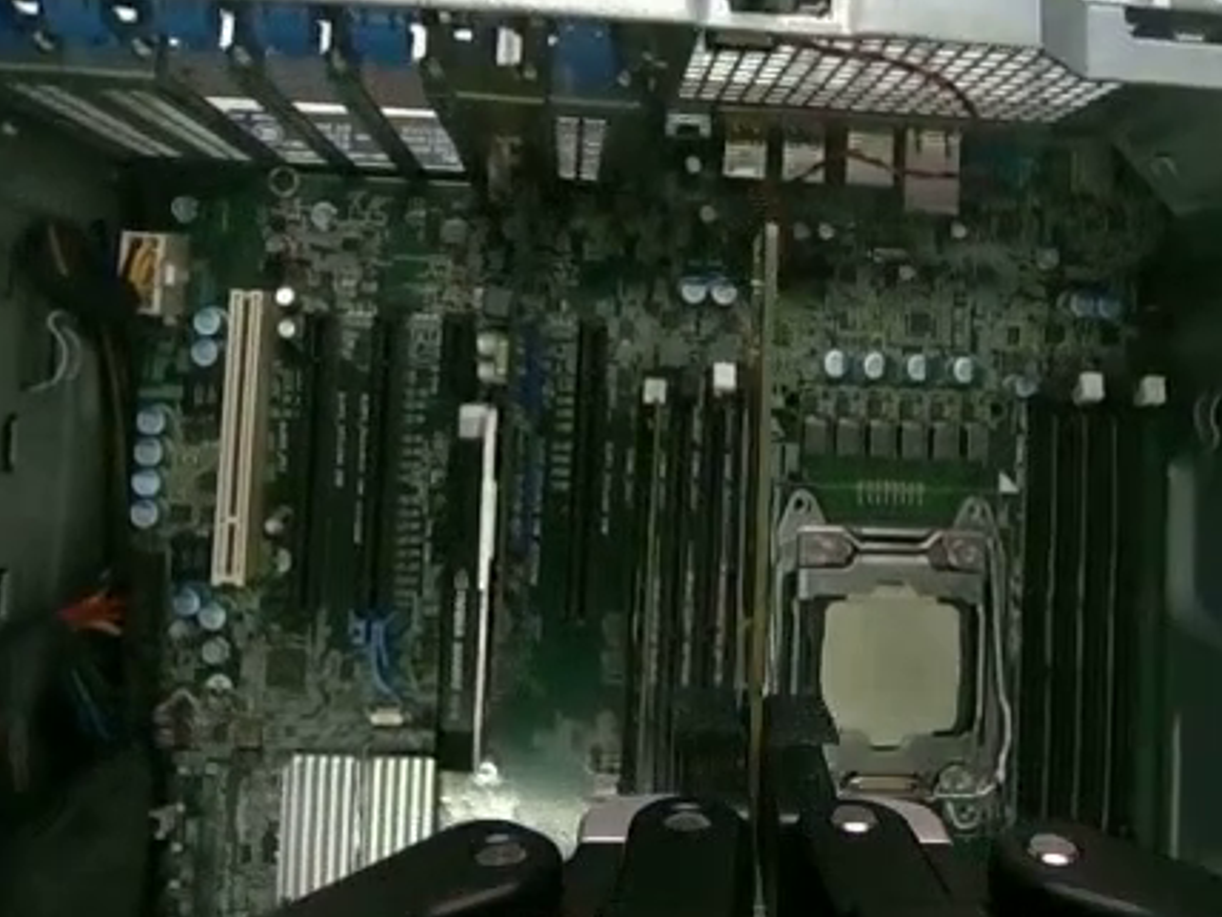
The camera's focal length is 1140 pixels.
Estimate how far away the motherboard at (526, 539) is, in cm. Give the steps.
True size ≈ 26.9 cm
Edges: (140, 566), (1020, 505)
Size in the image = √((1020 - 140)² + (566 - 505)²) = 882 px
Distance from the camera = focal length × true size / size in the image = 1140 × 26.9 / 882 = 34.8 cm
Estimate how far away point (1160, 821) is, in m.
0.355
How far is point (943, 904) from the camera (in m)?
0.097
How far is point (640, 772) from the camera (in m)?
0.343
